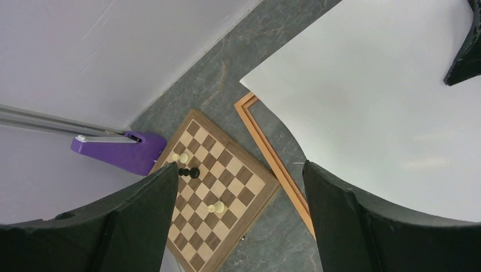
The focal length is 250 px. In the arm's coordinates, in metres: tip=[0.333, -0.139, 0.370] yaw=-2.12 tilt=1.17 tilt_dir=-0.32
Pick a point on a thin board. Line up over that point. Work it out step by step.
Thin board: pixel (234, 181)
Going straight down, the gripper lands at: (328, 185)
Gap right in the picture ≈ -0.188 m
Gap up in the picture ≈ 0.012 m
Picture right, in the arm's axes = (cos(yaw), sin(yaw)) = (cos(-2.12), sin(-2.12)) = (-0.522, -0.853)
Picture up, in the arm's axes = (-sin(yaw), cos(yaw)) = (0.853, -0.522)
Move = gap right × picture right + gap up × picture up = -0.188 × (-0.522, -0.853) + 0.012 × (0.853, -0.522) = (0.108, 0.154) m
Target = tip + move = (0.333, -0.139) + (0.108, 0.154) = (0.441, 0.015) m
Distance to move = √(0.108² + 0.154²) = 0.188 m
Lined up already (within 0.02 m)? 0.188 ≥ 0.02, so no
